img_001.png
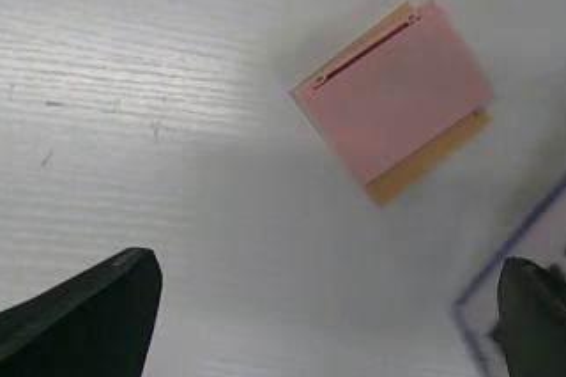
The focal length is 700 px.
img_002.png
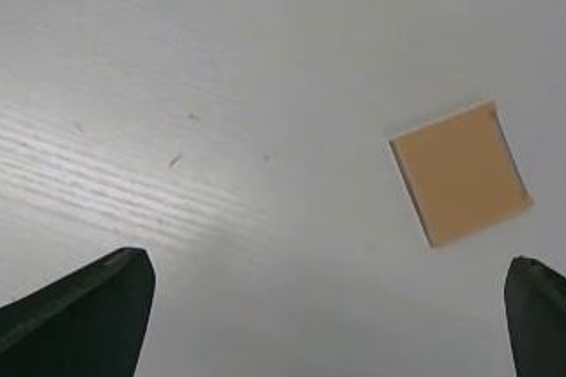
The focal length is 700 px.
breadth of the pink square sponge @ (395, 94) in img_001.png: 7 cm
